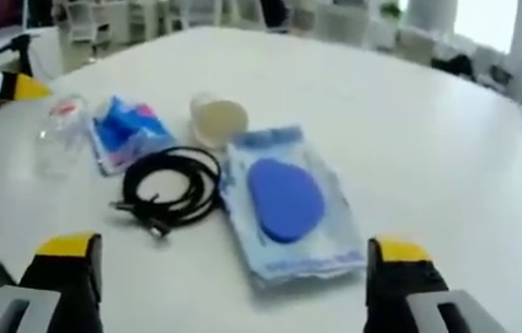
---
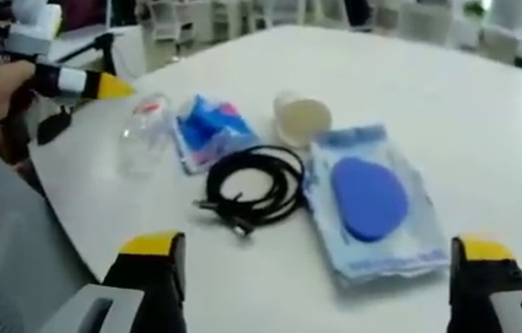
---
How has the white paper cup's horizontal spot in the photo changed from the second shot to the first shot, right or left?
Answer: left
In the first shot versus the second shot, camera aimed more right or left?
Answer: right
